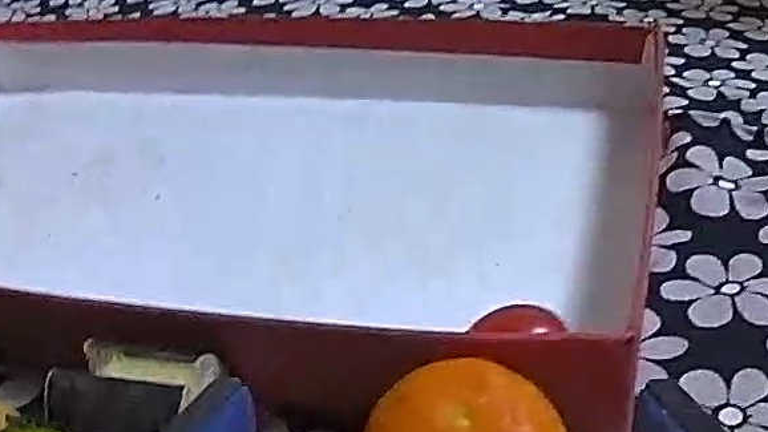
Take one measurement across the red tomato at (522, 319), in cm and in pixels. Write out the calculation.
Actual size ≈ 2.0 cm
Opposite edges: (479, 319), (561, 319)
Size in pixels = 561 - 479 = 82 px
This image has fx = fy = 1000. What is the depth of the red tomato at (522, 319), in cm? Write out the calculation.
Depth = focal length · actual size / size in pixels = 1000 · 2.0 / 82 = 24.4 cm
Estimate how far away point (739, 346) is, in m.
0.250
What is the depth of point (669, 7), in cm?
51.1
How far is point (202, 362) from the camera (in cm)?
21.8
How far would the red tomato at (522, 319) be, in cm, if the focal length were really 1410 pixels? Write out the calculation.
Depth = focal length · actual size / size in pixels = 1410 · 2.0 / 82 = 34.4 cm
